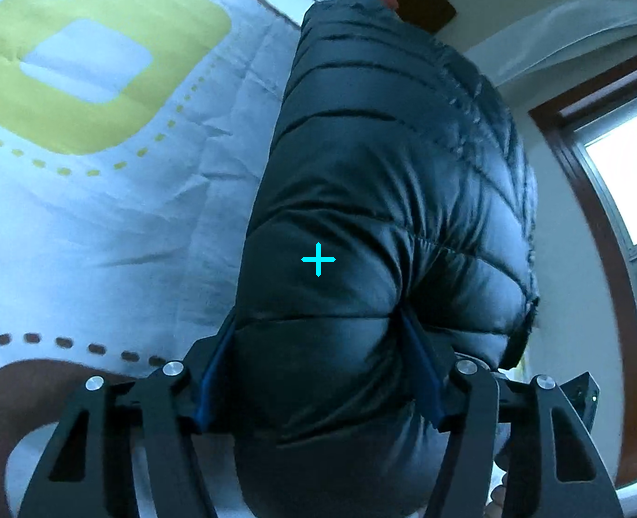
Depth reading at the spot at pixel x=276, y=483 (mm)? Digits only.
70

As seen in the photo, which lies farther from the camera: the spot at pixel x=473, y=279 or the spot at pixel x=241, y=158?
spot at pixel x=241, y=158

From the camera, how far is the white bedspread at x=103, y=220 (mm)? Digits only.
87

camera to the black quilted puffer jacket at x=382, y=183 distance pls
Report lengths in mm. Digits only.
89

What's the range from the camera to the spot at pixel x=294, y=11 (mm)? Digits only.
259

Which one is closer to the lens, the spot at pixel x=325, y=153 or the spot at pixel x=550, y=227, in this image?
spot at pixel x=325, y=153

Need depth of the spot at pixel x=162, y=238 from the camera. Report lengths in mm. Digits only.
105

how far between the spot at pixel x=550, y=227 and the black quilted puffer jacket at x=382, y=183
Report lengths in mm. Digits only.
865

